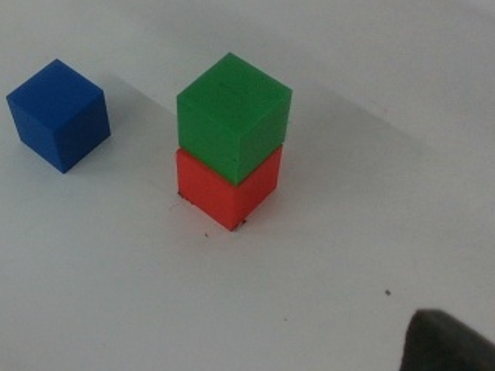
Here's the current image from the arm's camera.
1. Splitting the photo down the middle, which half would be safe to throw away if the blue cube located at (x=57, y=104) is needed, left or right?
(A) left
(B) right
(B)
2. In top-left-origin pixel coordinates, would checking whether the y of the blue cube located at (x=57, y=104) exceeds the y of the red cube located at (x=227, y=201) return true?
(A) yes
(B) no
(B)
3. If the robot exchanged the positions of the red cube located at (x=227, y=201) and the blue cube located at (x=57, y=104), would the red cube located at (x=227, y=201) appear on the right or left of the blue cube located at (x=57, y=104)?
(A) right
(B) left
(B)
